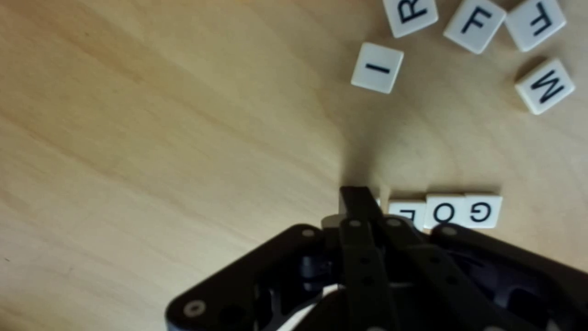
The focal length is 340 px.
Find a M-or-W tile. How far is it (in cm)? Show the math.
Location: (545, 86)
Opposite edges: (534, 69), (557, 103)
Span in pixels = sqrt((557 - 534)^2 + (103 - 69)^2) = 41 px
Real span: about 1.9 cm
Distance from the camera = focal length * real span / span in pixels = 340 * 1.9 / 41 = 15.8 cm
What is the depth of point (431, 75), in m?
0.153
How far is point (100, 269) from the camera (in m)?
0.196
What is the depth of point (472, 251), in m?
0.110
